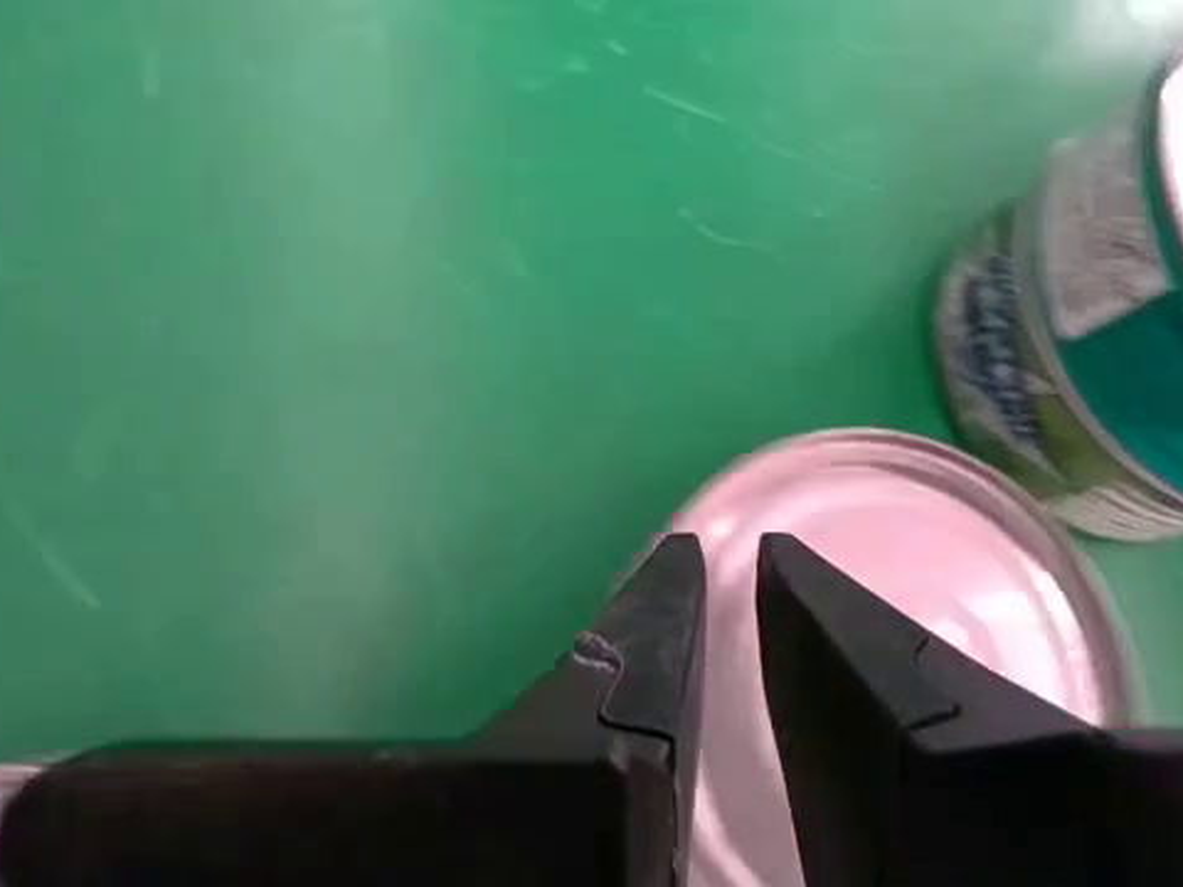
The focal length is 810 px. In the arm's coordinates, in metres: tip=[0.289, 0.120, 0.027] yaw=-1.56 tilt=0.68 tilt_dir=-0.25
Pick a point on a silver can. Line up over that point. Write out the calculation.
Silver can: pixel (932, 550)
Going straight down, the gripper lands at: (680, 601)
Error right in the picture: about 0.038 m
Error up in the picture: about 0.008 m
Picture right, in the arm's axes = (cos(yaw), sin(yaw)) = (cos(-1.56), sin(-1.56)) = (0.011, -1.000)
Picture up, in the arm's axes = (-sin(yaw), cos(yaw)) = (1.000, 0.011)
Move = error right * picture right + error up * picture up = 0.038 * (0.011, -1.000) + 0.008 * (1.000, 0.011) = (0.008, -0.038) m
Target = tip + move = (0.289, 0.120) + (0.008, -0.038) = (0.297, 0.082) m
Distance to move = sqrt(0.008^2 + (-0.038)^2) = 0.039 m
Lined up to begin with (within 0.02 m)? 0.039 >= 0.02, so no
